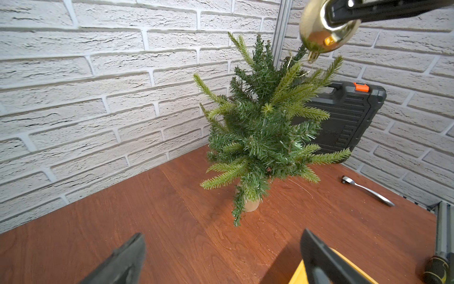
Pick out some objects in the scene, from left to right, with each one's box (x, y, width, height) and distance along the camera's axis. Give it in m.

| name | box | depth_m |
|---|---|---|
| artificial christmas tree | [194, 33, 156, 193] | 0.307 |
| black tool case | [306, 81, 80, 72] | 0.537 |

